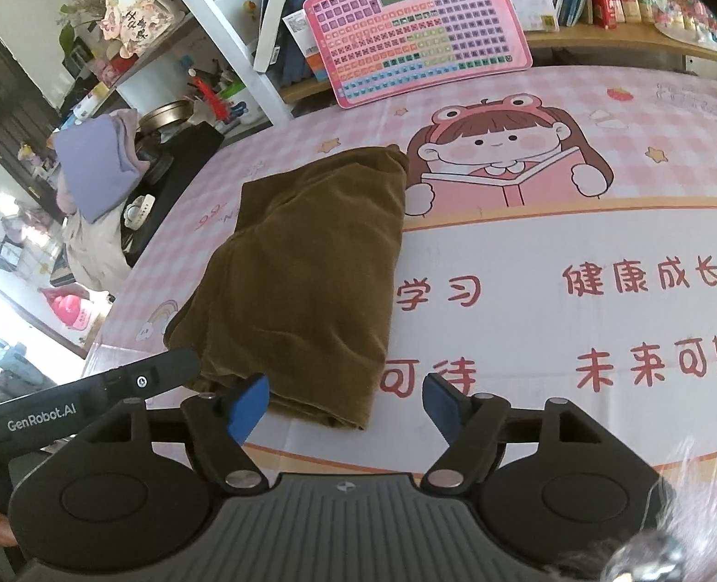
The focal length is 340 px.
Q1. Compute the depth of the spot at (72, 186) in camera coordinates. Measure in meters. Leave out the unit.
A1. 0.499

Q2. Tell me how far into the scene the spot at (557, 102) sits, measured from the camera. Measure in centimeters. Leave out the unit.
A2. 31.2

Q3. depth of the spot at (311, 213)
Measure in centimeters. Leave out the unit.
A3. 24.2

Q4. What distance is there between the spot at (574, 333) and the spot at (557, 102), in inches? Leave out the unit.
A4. 11.9

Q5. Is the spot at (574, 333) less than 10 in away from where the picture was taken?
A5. Yes

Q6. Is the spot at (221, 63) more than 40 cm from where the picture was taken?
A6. Yes

